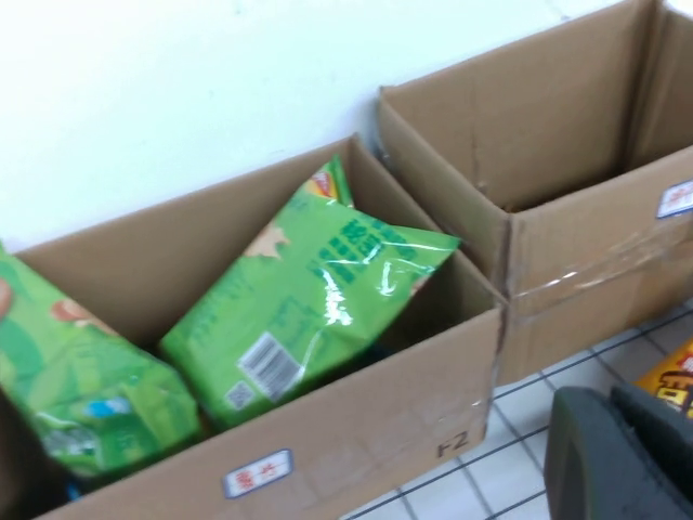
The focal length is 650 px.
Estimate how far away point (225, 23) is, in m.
0.433
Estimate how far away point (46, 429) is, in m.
0.355
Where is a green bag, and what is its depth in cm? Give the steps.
Position in the image: (326, 276)
Edges: (205, 409), (377, 220)
Size in pixels = √((377 - 205)² + (409 - 220)²) = 256 px
Physical size ≈ 16.3 cm
Depth = focal length × physical size / size in pixels = 650 × 16.3 / 256 = 41.4 cm
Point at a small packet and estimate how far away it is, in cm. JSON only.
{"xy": [667, 381], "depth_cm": 44.2}
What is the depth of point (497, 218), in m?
0.387
